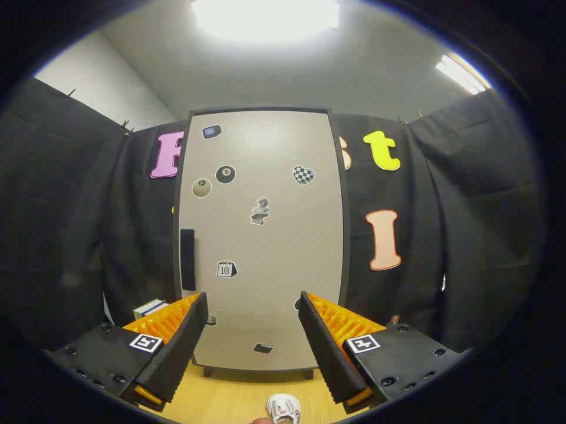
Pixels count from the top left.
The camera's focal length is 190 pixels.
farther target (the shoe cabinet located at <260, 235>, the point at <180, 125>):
the point at <180, 125>
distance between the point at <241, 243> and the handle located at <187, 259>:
125 mm
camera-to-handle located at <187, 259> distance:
363 mm
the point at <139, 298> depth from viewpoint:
679 mm
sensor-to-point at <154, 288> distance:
708 mm
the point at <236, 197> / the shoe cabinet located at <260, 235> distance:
104 mm
